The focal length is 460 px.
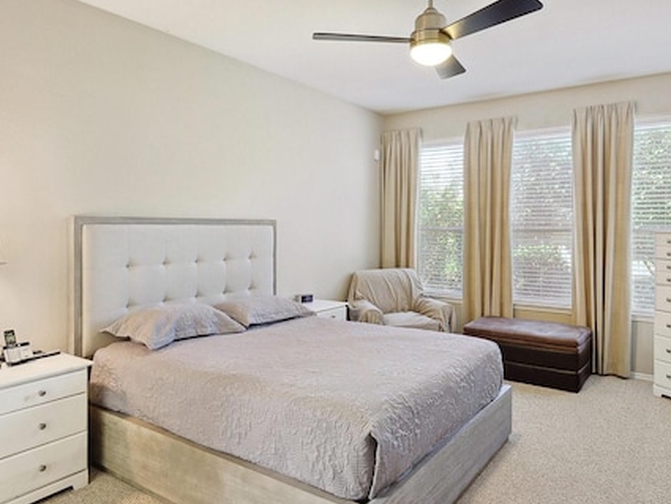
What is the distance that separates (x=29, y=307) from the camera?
2.92 meters

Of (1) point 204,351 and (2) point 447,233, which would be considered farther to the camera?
(2) point 447,233

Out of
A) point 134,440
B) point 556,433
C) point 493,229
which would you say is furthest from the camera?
point 493,229

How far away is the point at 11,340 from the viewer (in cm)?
266

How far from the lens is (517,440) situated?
311cm

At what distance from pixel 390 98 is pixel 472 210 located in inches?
60.9

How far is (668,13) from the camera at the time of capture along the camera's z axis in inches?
110

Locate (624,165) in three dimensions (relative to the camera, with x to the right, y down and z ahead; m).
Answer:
(2.72, -0.82, 4.11)

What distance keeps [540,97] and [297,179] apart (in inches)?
105

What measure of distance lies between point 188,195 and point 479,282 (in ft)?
10.3

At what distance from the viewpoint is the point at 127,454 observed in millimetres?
2695

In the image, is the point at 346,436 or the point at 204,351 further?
the point at 204,351

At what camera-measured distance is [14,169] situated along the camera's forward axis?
111 inches

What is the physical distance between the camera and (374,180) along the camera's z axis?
5747 mm

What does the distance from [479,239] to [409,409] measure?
336cm

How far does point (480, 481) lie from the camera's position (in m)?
2.63

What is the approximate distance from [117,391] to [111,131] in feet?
5.47

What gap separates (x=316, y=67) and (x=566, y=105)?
2556 mm

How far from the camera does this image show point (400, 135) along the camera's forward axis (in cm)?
562

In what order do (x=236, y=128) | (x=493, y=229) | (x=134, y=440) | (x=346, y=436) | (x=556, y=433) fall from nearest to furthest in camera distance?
(x=346, y=436)
(x=134, y=440)
(x=556, y=433)
(x=236, y=128)
(x=493, y=229)

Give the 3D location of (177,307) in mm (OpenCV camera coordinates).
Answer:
(-1000, 348, 3109)

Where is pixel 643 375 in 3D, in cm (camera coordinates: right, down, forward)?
(292, 116, 422)

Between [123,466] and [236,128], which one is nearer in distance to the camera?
[123,466]
